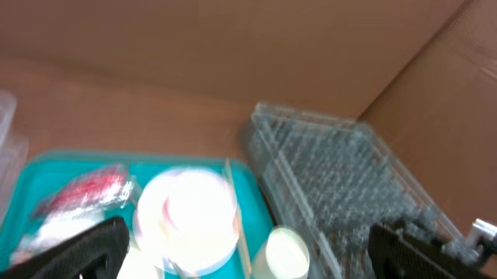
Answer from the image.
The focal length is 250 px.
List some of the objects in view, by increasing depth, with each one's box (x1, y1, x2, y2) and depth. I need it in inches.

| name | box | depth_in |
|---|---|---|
| red plastic package | [33, 164, 137, 218] | 15.4 |
| white cup | [252, 227, 310, 279] | 15.5 |
| teal tray | [0, 150, 273, 278] | 15.7 |
| clear plastic container | [0, 90, 28, 229] | 15.9 |
| white plate | [134, 168, 238, 276] | 15.9 |
| wooden stick | [226, 157, 252, 279] | 18.2 |
| gray wire dish rack | [242, 104, 463, 279] | 26.6 |

